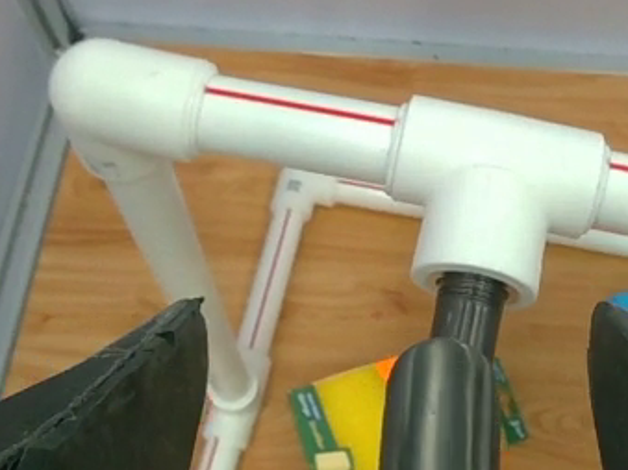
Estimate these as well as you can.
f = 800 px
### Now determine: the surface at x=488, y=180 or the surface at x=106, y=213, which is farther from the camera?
The surface at x=106, y=213.

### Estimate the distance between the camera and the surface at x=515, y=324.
62.2 centimetres.

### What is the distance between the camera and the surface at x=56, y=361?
63.1 centimetres.

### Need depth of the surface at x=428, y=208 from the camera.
23.4 centimetres.

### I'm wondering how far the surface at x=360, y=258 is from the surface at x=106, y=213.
21.4 centimetres.

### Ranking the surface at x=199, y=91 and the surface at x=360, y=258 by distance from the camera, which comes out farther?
The surface at x=360, y=258.

